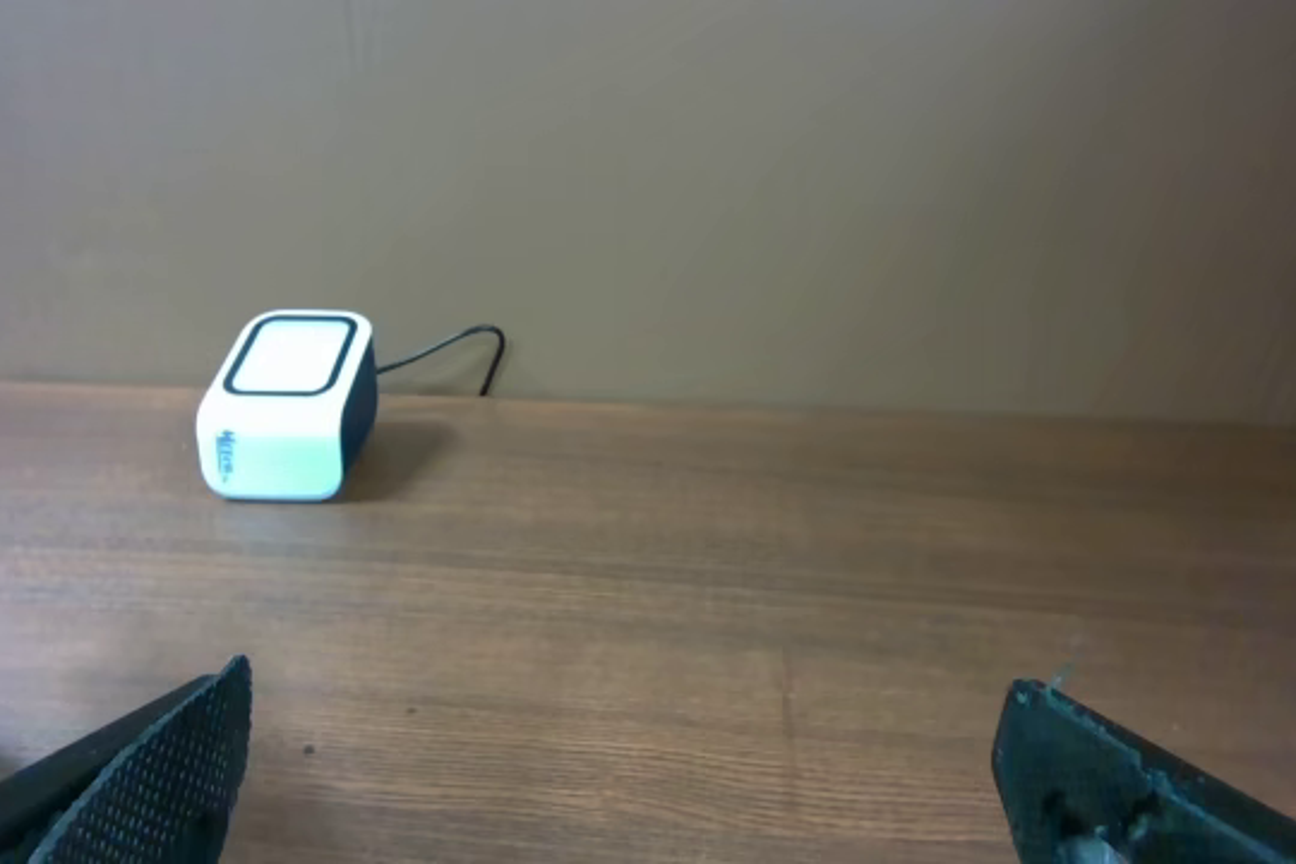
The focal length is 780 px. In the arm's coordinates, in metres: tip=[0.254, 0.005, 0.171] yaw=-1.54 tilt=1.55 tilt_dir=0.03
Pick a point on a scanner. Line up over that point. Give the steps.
Scanner: pixel (294, 406)
Going straight down, the gripper lands: below the picture
Offset right in the picture ≈ -0.199 m
Offset up in the picture ≈ 0.360 m
Picture right, in the arm's axes = (cos(yaw), sin(yaw)) = (cos(-1.54), sin(-1.54)) = (0.031, -1.000)
Picture up, in the arm's axes = (-sin(yaw), cos(yaw)) = (1.000, 0.031)
Move = offset right × picture right + offset up × picture up = -0.199 × (0.031, -1.000) + 0.360 × (1.000, 0.031) = (0.354, 0.210) m
New position = tip + move = (0.254, 0.005) + (0.354, 0.210) = (0.608, 0.215) m
Distance to move = √(0.354² + 0.210²) = 0.412 m
Lined up to begin with (within 0.02 m)? 0.412 ≥ 0.02, so no
